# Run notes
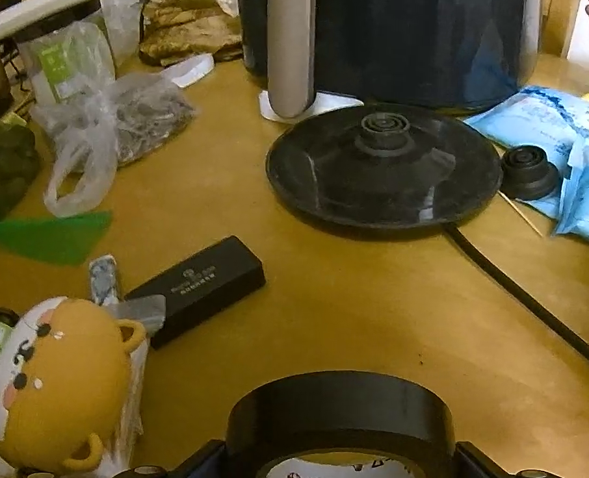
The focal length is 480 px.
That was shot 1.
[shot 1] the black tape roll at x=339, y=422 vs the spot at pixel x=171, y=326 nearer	The black tape roll at x=339, y=422.
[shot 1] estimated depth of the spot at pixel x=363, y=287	9.5 in.
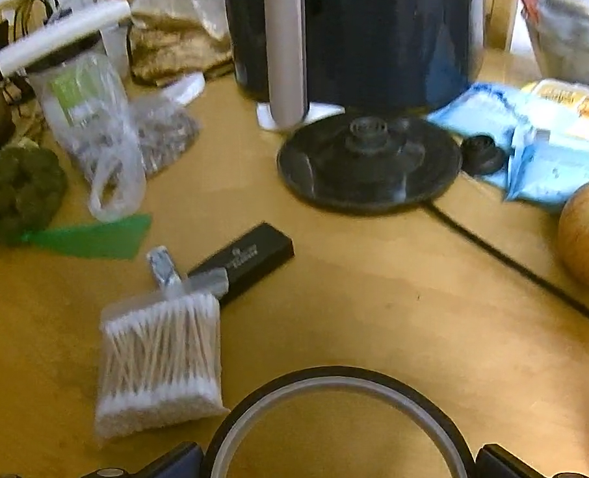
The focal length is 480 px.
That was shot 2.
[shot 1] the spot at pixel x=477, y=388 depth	7.5 in.
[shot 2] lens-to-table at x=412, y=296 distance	11.6 in.
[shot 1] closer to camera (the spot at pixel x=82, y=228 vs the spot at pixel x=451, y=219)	The spot at pixel x=451, y=219.
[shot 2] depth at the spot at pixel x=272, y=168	16.5 in.
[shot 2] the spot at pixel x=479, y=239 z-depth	12.4 in.
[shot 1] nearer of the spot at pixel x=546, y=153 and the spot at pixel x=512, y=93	The spot at pixel x=546, y=153.
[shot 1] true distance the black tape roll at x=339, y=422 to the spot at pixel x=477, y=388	4.5 in.
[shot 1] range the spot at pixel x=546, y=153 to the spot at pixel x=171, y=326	9.9 in.
